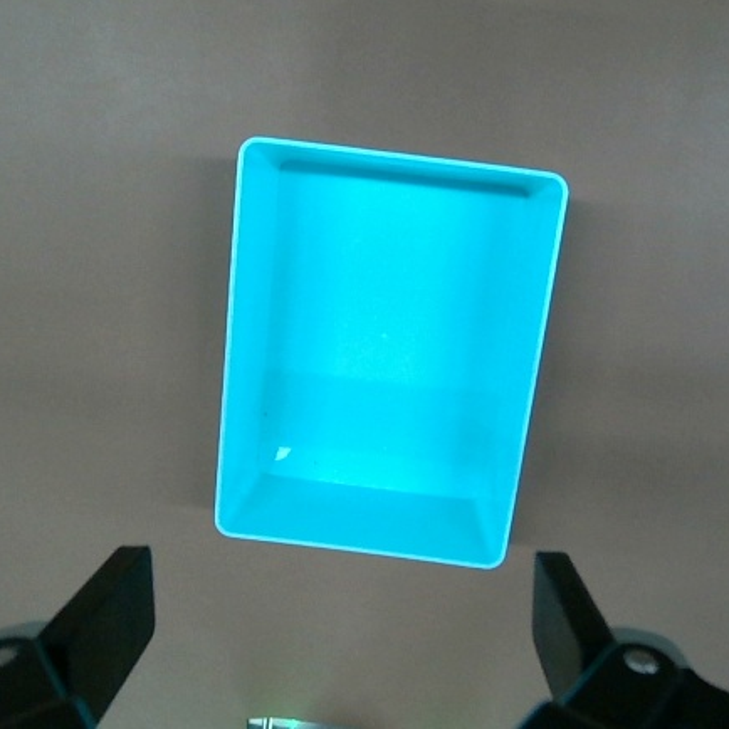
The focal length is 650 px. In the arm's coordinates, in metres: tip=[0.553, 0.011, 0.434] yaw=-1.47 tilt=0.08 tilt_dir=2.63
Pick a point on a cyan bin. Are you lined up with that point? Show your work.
Cyan bin: pixel (239, 343)
Where the gripper would land: (398, 306)
Error right in the image: about -0.125 m
Error up in the image: about -0.017 m
Image right, in the arm's axes = (cos(yaw), sin(yaw)) = (cos(-1.47), sin(-1.47)) = (0.101, -0.995)
Image up, in the arm's axes = (-sin(yaw), cos(yaw)) = (0.995, 0.101)
Move = error right * image right + error up * image up = -0.125 * (0.101, -0.995) + (-0.017) * (0.995, 0.101) = (-0.030, 0.123) m
Goal = tip + move = (0.553, 0.011) + (-0.030, 0.123) = (0.523, 0.134) m
Length of the move = sqrt((-0.030)^2 + 0.123^2) = 0.127 m
Lined up (within 0.02 m)? 0.127 >= 0.02, so no
